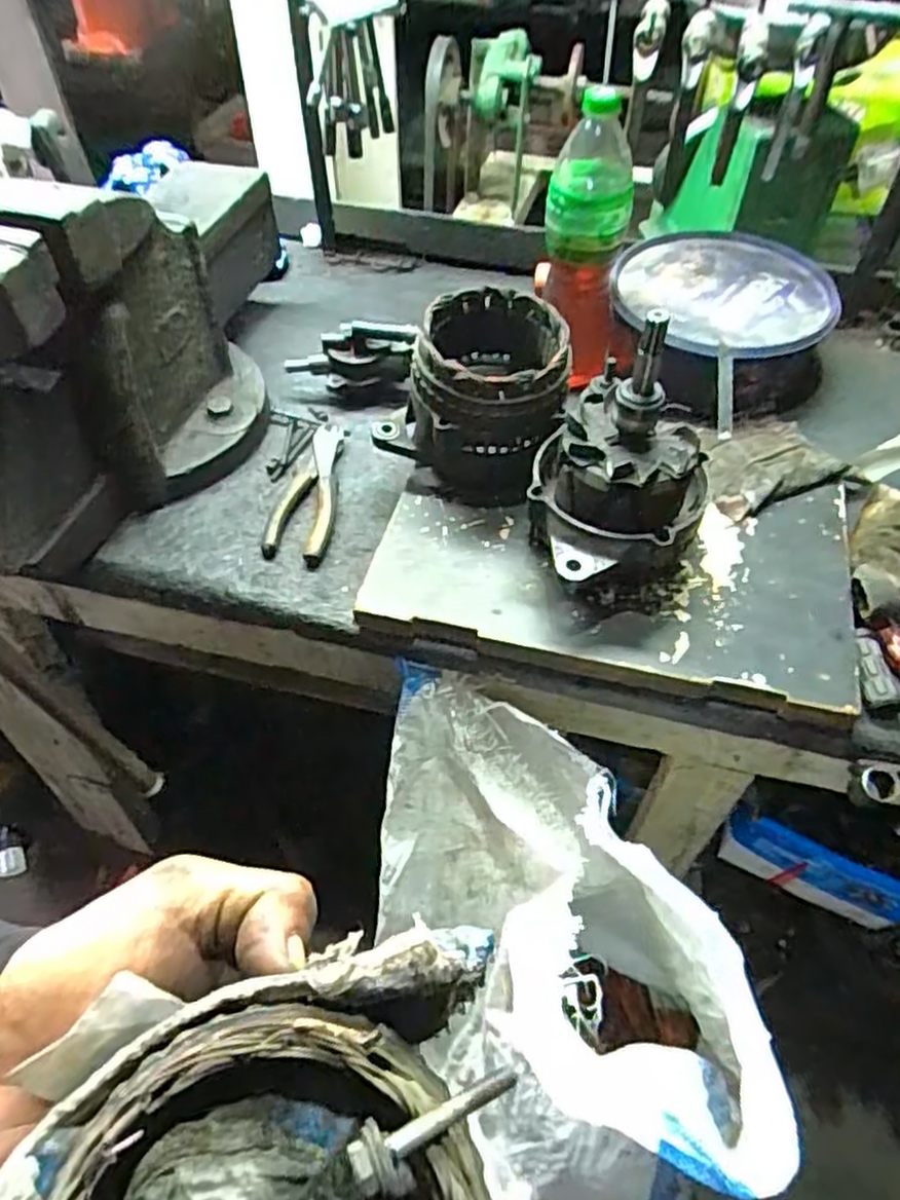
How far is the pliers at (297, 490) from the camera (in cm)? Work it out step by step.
Edge pixels: (318, 427), (274, 556)
Physical size parallel to the image plane: about 12.6 cm
Size in the image = sqrt((318 - 274)^2 + (556 - 427)^2) = 136 px
Focal length: about 750 px
Depth = focal length * physical size / size in the image = 750 * 12.6 / 136 = 69.5 cm
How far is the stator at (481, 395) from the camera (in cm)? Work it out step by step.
Edge pixels: (490, 286), (490, 505)
Physical size parallel to the image plane: about 18.9 cm
Size in the image = 505 - 286 = 219 px
Depth = focal length * physical size / size in the image = 750 * 18.9 / 219 = 64.7 cm
